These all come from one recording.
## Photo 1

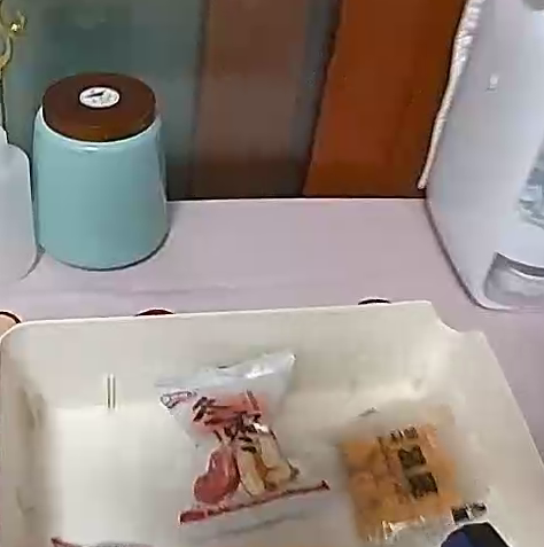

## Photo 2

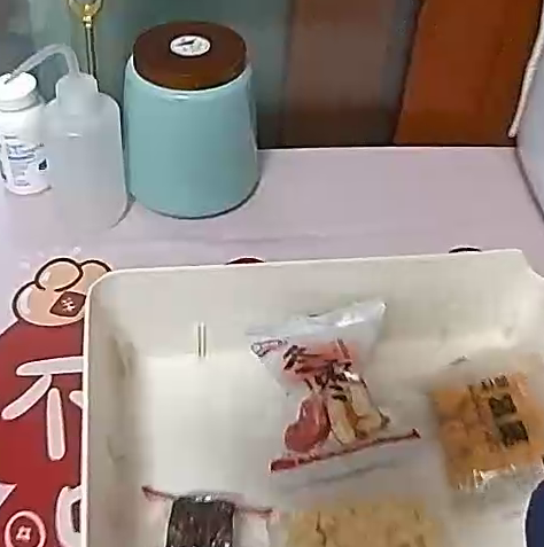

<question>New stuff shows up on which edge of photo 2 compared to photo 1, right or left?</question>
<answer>Left</answer>
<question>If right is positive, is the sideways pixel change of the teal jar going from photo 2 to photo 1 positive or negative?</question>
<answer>Negative</answer>
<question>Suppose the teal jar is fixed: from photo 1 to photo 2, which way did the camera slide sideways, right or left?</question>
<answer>Left</answer>
